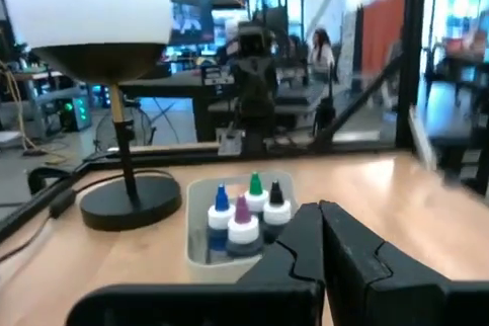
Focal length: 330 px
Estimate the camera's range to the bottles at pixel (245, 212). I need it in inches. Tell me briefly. Close to 11.5 inches.
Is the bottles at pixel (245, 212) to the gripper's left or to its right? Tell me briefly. Looks like left.
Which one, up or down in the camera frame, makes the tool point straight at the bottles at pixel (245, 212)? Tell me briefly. Should be down.
